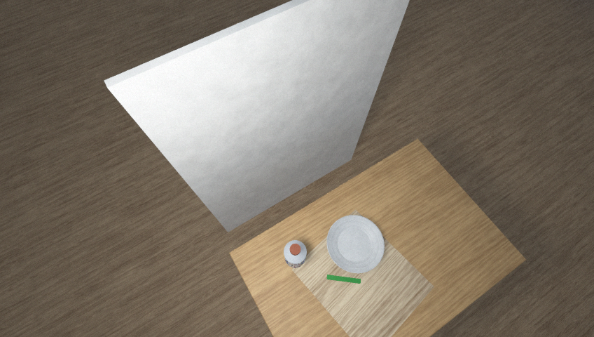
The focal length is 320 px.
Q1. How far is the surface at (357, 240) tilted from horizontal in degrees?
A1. approximately 0 degrees

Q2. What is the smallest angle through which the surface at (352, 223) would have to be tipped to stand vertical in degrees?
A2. approximately 62 degrees

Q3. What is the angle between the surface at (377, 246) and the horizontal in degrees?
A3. approximately 29 degrees

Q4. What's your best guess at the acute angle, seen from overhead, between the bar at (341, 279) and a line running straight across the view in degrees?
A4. approximately 7 degrees

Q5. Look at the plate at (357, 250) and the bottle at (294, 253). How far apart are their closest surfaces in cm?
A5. approximately 6.9 centimeters

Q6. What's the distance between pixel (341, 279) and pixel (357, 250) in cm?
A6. approximately 10.4 centimeters

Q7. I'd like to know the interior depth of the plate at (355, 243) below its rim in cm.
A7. approximately 2.0 centimeters

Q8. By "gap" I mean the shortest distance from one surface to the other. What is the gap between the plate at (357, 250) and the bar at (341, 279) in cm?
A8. approximately 2.2 centimeters

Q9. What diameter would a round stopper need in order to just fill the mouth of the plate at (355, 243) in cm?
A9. approximately 17.4 centimeters

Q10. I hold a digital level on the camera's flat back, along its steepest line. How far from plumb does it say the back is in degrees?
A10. approximately 65 degrees

